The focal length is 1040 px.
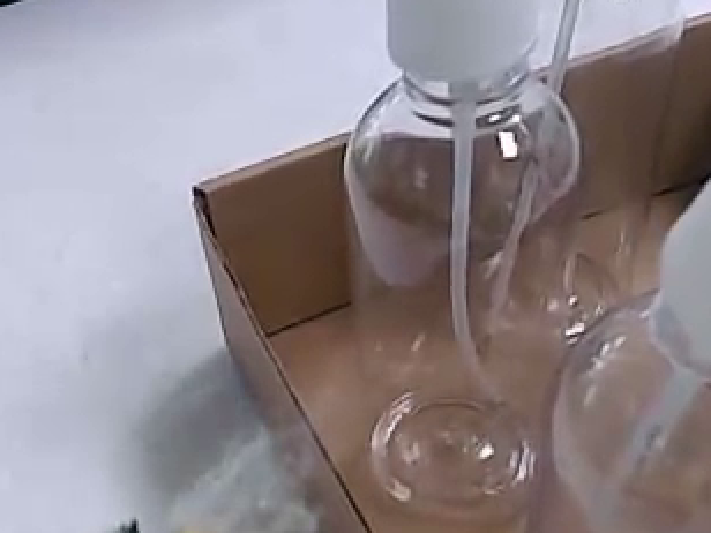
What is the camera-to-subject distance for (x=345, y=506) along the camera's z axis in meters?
0.173

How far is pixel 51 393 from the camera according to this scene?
25.3cm

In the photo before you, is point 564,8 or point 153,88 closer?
point 564,8

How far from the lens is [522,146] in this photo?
176mm

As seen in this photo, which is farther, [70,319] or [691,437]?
[70,319]

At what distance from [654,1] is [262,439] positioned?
122 millimetres

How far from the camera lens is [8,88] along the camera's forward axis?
0.353 meters

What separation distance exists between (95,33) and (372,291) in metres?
0.215

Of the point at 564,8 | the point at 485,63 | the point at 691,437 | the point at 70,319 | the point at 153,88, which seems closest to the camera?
the point at 691,437

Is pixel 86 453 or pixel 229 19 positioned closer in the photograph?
pixel 86 453

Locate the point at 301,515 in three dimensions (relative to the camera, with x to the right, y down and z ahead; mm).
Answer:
(-11, 54, 223)

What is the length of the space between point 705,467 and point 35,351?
185mm

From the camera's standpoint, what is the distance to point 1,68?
36.3cm

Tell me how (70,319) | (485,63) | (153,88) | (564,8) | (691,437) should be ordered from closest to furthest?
1. (691,437)
2. (485,63)
3. (564,8)
4. (70,319)
5. (153,88)

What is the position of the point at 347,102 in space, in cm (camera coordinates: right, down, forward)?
(-0.3, -5.0, 32.9)

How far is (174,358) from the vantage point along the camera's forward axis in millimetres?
259

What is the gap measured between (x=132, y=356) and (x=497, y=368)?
9.6 centimetres

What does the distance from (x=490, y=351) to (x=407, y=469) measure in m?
0.034

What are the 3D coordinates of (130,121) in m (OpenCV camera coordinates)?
(-0.072, -0.047, 0.333)

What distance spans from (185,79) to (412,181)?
187mm

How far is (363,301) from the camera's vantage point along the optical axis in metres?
0.209

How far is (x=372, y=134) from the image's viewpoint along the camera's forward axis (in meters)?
0.183

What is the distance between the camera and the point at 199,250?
287mm
